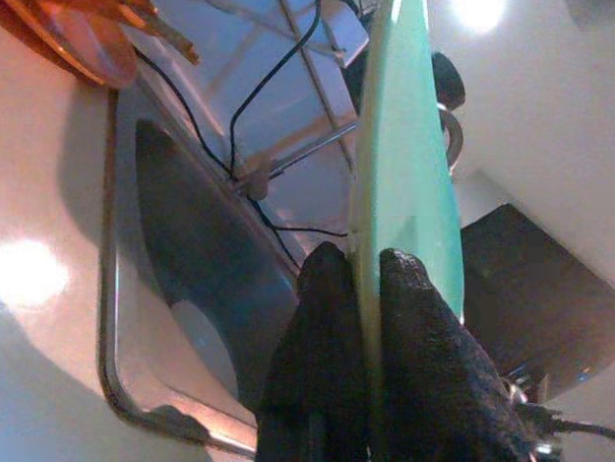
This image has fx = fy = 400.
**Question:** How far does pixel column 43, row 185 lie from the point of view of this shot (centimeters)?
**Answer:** About 18.7 centimetres.

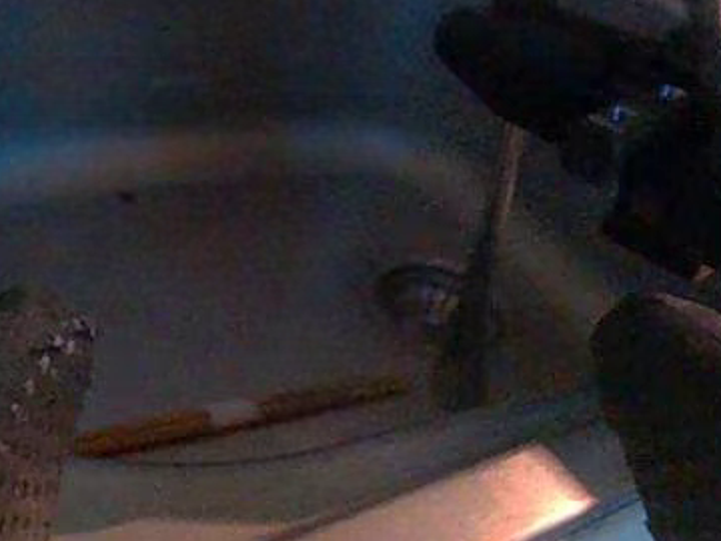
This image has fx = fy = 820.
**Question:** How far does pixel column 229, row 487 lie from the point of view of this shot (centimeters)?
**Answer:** About 15.4 centimetres.

